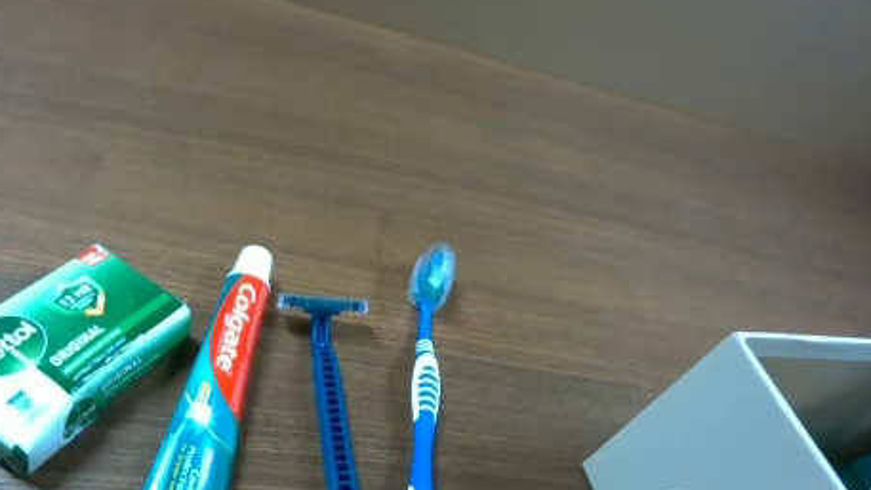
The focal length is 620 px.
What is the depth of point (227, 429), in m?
0.238
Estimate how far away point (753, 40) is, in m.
0.594
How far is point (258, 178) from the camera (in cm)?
37.2
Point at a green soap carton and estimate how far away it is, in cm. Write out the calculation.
Pixel: (18, 378)
Edge pixels: (10, 300), (100, 411)
Size in pixels = √((100 - 10)² + (411 - 300)²) = 143 px
Physical size ≈ 5.4 cm
Depth = focal length × physical size / size in pixels = 620 × 5.4 / 143 = 23.4 cm
